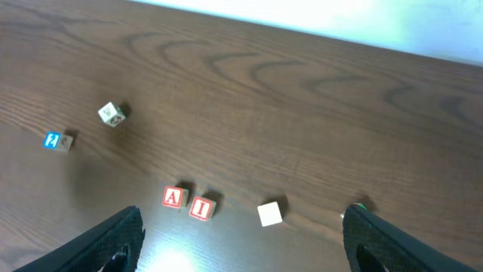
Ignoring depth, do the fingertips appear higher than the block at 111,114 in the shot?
No.
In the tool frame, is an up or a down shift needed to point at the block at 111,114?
Move the gripper down.
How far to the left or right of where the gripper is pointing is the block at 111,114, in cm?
That's 24.0 centimeters left.
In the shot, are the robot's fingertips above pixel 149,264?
Yes.
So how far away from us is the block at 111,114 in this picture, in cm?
Depth: 45.2 centimeters.
